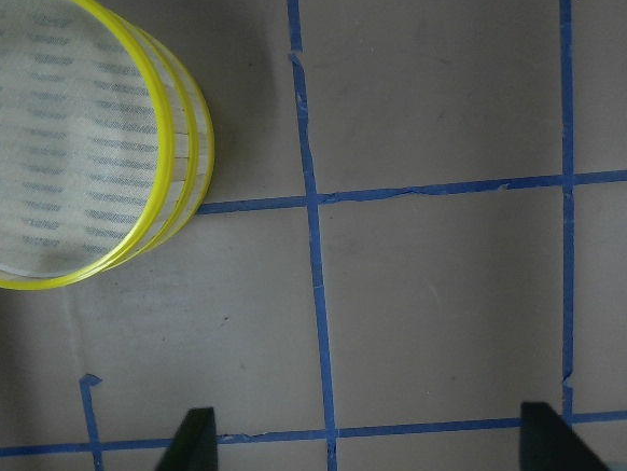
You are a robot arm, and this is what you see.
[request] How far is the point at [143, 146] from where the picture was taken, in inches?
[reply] The point at [143, 146] sits about 15.1 inches away.
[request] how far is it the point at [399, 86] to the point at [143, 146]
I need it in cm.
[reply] It comes to 22.5 centimeters.
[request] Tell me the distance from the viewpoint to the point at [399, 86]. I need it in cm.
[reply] Somewhere near 44.8 centimeters.
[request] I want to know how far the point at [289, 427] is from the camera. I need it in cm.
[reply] Roughly 50.9 centimeters from the viewpoint.
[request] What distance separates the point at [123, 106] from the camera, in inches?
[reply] About 14.9 inches from the camera.
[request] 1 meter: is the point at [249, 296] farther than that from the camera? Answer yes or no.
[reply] no
